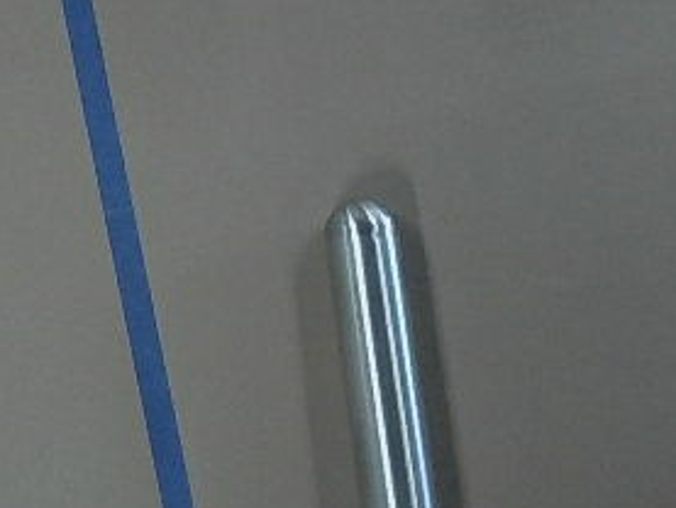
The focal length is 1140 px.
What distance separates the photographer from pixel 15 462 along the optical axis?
36.7 cm

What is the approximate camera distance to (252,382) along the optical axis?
1.245 ft

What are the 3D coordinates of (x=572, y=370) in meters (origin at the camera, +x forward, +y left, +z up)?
(0.397, -0.080, -0.039)

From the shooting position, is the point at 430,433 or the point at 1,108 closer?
the point at 1,108

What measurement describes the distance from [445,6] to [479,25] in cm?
1.4

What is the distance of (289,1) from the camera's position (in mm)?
381

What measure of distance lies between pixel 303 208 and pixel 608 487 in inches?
5.55

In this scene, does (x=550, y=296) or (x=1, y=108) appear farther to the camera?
(x=550, y=296)

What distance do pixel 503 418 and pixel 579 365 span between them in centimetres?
3.2

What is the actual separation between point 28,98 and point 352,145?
10.9cm

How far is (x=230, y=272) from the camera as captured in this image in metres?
0.378

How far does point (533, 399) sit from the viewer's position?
0.395m

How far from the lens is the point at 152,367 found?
0.374 metres

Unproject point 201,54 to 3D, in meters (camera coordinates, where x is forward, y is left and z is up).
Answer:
(0.376, 0.046, 0.067)

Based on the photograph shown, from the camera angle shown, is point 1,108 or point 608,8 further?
point 608,8

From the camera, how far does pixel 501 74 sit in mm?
393

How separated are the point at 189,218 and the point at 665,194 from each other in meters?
0.166

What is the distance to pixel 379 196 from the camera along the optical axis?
0.386m

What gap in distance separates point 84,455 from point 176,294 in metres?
0.060

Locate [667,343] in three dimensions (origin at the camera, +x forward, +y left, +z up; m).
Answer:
(0.402, -0.113, -0.030)

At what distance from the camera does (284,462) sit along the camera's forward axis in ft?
1.251
